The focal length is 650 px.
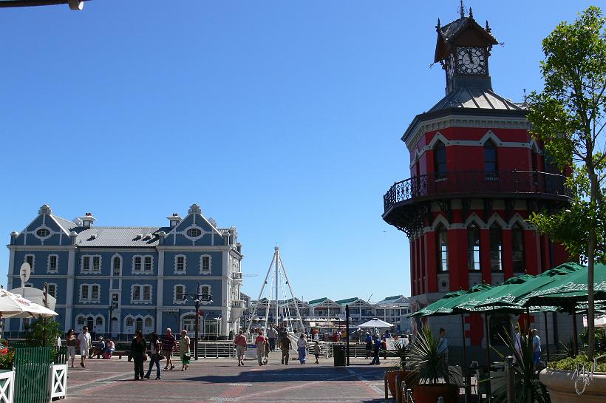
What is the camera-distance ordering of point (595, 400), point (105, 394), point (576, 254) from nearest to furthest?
point (595, 400), point (576, 254), point (105, 394)

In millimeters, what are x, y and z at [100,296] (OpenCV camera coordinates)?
(-20036, 9377, 63969)

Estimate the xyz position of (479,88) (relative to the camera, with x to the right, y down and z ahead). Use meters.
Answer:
(8.79, -5.61, 32.03)

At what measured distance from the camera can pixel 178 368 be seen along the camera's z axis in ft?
91.9

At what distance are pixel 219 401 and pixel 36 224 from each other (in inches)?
2177

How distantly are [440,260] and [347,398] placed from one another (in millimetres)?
13585

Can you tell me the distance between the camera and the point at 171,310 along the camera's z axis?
62562 millimetres

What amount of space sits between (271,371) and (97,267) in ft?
142

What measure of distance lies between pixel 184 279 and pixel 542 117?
56.1 meters

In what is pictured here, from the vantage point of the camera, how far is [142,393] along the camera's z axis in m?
17.5

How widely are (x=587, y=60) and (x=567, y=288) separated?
13.0ft

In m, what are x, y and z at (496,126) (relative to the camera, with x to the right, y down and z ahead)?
(8.74, -3.37, 29.17)

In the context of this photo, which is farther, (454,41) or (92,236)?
(92,236)

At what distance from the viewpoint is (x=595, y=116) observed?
9758 mm

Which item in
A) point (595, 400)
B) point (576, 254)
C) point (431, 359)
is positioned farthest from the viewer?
point (431, 359)

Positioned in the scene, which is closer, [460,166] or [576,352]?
[576,352]

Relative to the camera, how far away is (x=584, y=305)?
49.5 feet

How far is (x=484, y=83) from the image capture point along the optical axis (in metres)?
32.3

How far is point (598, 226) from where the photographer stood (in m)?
8.98

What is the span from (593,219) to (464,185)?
757 inches

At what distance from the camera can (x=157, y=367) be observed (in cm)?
2198

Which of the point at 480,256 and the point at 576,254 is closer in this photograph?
the point at 576,254

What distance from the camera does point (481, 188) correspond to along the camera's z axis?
27.9m
